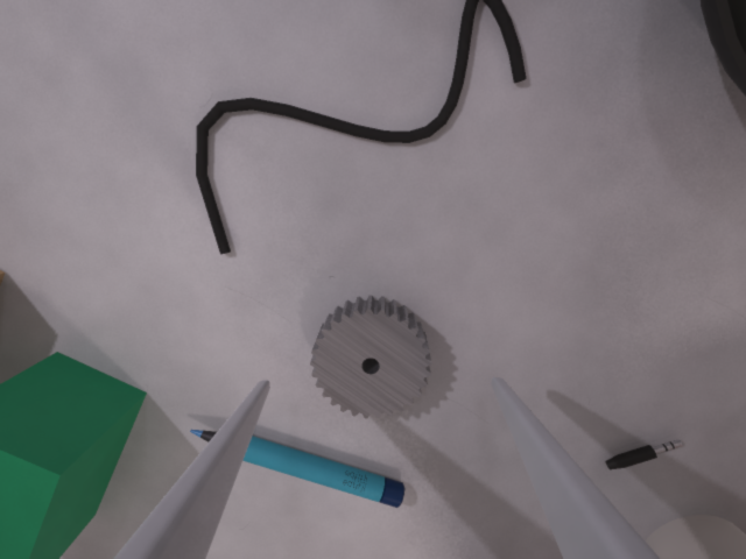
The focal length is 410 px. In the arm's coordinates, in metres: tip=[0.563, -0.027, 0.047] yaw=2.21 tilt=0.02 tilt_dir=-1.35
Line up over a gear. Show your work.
Gear: pixel (375, 341)
Going straight down, the gripper lands at: (381, 352)
Gap right in the image ~ -0.002 m
Gap up in the image ~ 0.005 m
Image right, in the arm's axes = (cos(yaw), sin(yaw)) = (cos(2.21), sin(2.21)) = (-0.597, 0.803)
Image up, in the arm's axes = (-sin(yaw), cos(yaw)) = (-0.803, -0.597)
Move = gap right * image right + gap up * image up = -0.002 * (-0.597, 0.803) + 0.005 * (-0.803, -0.597) = (-0.003, -0.005) m
New position = tip + move = (0.563, -0.027) + (-0.003, -0.005) = (0.560, -0.032) m
Distance to move = sqrt((-0.003)**2 + (-0.005)**2) = 0.006 m
Lined up to begin with (within 0.02 m)? 0.006 < 0.02, so yes
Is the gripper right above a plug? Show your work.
Plug: pixel (640, 454)
Going straight down, the gripper lands at: (381, 352)
Gap right in the image ~ 0.129 m
Gap up in the image ~ -0.062 m
Image right, in the arm's axes = (cos(yaw), sin(yaw)) = (cos(2.21), sin(2.21)) = (-0.597, 0.803)
Image up, in the arm's axes = (-sin(yaw), cos(yaw)) = (-0.803, -0.597)
Move = gap right * image right + gap up * image up = 0.129 * (-0.597, 0.803) + (-0.062) * (-0.803, -0.597) = (-0.027, 0.141) m
New position = tip + move = (0.563, -0.027) + (-0.027, 0.141) = (0.536, 0.114) m
Distance to move = sqrt((-0.027)**2 + 0.141**2) = 0.144 m
Lined up (within 0.02 m)? 0.144 >= 0.02, so no
